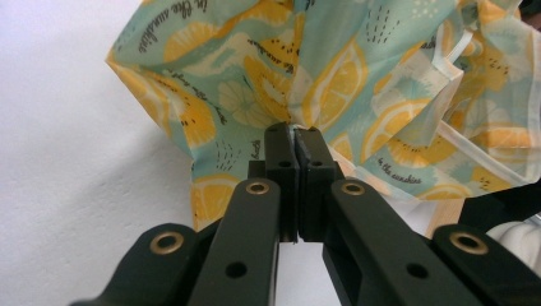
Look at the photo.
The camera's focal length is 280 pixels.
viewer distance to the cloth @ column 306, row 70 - 12.9 cm.
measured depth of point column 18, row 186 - 13.6 cm.
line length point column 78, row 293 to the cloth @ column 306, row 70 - 14.4 cm.
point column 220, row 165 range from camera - 13.2 cm.
